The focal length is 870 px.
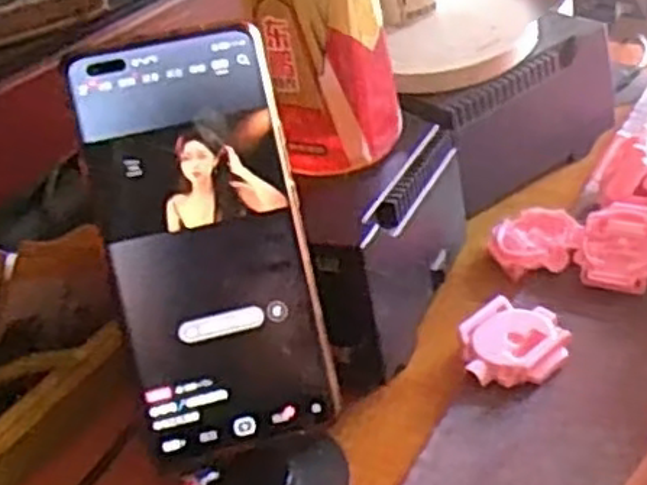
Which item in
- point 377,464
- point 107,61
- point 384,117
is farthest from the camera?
point 384,117

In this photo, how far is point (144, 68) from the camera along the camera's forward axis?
346 millimetres

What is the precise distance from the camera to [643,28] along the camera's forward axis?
1.080 meters

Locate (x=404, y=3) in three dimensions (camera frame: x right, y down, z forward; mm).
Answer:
(55, -161, 571)

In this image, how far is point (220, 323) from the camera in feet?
1.161

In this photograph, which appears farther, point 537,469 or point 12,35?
point 12,35

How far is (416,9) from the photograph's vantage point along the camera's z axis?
576 millimetres

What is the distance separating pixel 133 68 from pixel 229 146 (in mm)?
47

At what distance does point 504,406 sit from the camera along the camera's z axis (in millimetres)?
414

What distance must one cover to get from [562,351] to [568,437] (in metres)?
0.047

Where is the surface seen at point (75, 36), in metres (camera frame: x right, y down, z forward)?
(-0.120, -0.102, 0.442)

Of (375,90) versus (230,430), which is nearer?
(230,430)

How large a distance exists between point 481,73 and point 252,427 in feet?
0.895

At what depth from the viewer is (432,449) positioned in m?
0.402

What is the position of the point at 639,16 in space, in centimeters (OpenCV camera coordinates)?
(41.2, -29.5, 107.0)

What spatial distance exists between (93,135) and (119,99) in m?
0.017

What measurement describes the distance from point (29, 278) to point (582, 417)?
0.985ft

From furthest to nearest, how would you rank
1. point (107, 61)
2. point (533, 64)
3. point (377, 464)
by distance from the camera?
1. point (533, 64)
2. point (377, 464)
3. point (107, 61)

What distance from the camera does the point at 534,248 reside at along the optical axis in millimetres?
494

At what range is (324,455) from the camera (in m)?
0.413

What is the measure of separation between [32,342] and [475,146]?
33.0cm

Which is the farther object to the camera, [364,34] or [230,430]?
[364,34]

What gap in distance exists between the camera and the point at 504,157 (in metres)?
0.655
